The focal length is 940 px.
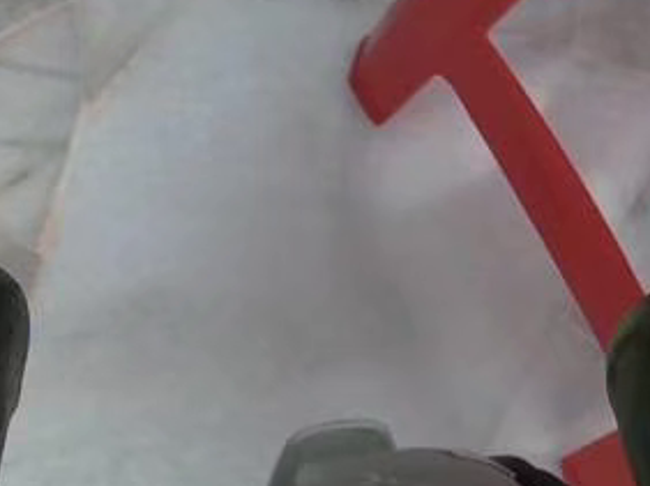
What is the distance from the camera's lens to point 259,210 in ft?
1.904

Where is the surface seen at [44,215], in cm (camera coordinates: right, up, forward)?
(-17.0, 1.6, 56.0)

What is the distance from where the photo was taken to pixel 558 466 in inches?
22.12

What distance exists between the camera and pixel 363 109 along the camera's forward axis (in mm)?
611

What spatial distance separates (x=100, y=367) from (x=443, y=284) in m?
0.213

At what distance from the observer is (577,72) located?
645 mm

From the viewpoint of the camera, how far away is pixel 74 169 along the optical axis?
22.49 inches

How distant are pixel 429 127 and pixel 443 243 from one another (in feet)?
0.251

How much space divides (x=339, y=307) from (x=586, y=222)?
0.165m

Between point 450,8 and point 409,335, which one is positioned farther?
point 409,335

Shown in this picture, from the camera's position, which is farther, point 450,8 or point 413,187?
point 413,187

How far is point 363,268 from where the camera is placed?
57.9cm

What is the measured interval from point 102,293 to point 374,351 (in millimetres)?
166

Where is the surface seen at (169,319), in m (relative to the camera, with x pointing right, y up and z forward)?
(-0.093, -0.046, 0.552)

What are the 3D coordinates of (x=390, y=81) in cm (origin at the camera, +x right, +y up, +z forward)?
(3.8, 9.5, 57.4)

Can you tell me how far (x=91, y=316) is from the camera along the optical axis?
0.546 metres

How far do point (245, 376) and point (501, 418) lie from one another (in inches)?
6.08

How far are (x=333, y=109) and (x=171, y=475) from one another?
0.817 feet

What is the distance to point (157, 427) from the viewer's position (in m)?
0.532

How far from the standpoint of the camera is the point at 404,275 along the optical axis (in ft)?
1.907
